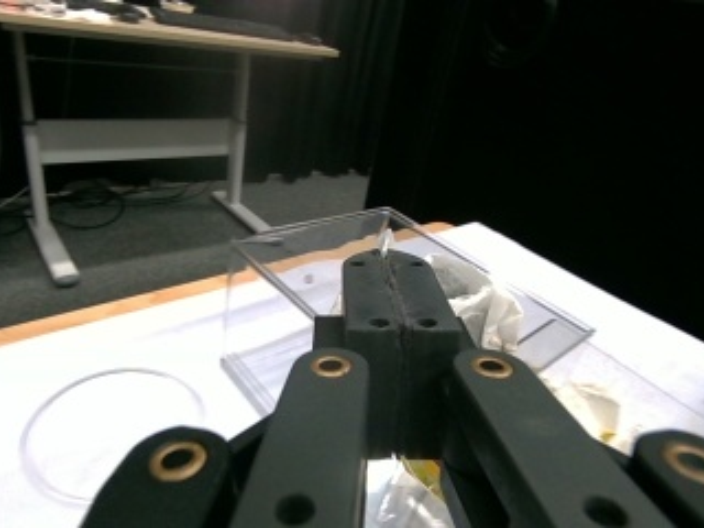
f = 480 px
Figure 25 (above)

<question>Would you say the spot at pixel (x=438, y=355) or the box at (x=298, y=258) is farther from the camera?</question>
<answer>the box at (x=298, y=258)</answer>
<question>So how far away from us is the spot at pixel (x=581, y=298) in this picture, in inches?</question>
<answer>22.9 in</answer>
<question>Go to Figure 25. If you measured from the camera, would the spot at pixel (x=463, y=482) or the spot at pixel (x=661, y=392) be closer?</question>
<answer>the spot at pixel (x=463, y=482)</answer>
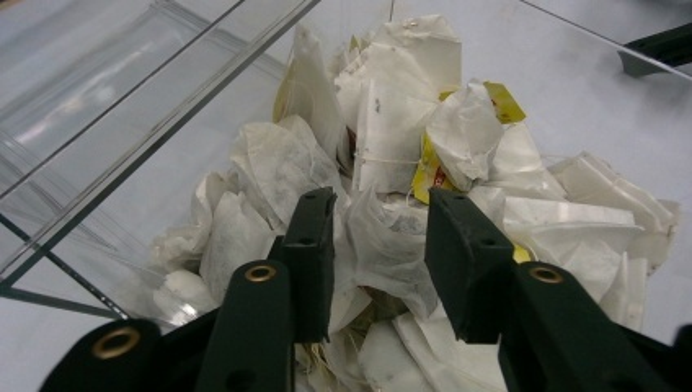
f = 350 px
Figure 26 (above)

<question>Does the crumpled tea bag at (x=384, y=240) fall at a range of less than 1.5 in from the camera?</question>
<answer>nope</answer>
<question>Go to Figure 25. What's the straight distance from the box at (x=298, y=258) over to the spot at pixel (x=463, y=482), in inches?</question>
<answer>11.4 in</answer>
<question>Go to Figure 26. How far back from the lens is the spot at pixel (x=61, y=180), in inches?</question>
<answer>7.7 in</answer>
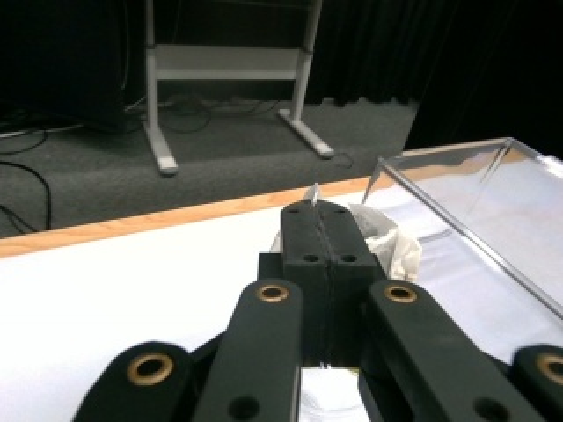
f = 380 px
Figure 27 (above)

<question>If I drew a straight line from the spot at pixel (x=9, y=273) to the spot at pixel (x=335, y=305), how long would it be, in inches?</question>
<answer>11.0 in</answer>
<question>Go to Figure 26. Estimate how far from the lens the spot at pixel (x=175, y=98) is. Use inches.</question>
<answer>8.7 in</answer>
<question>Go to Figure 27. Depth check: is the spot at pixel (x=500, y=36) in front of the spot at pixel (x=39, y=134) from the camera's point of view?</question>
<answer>yep</answer>
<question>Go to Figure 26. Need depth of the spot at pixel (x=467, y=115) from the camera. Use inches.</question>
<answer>4.5 in</answer>
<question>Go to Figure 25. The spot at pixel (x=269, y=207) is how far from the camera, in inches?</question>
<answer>81.2 in</answer>
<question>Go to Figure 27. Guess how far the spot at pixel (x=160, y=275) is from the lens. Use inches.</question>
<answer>11.5 in</answer>
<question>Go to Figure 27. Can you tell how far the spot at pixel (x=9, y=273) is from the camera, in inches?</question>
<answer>10.5 in</answer>
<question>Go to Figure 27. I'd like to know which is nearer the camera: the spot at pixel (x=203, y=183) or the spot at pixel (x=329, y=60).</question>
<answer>the spot at pixel (x=203, y=183)</answer>
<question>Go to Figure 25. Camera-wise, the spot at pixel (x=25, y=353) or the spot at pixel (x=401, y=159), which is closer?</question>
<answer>the spot at pixel (x=25, y=353)</answer>
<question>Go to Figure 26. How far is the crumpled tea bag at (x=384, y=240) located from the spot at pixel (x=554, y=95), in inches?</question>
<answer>7.8 in</answer>
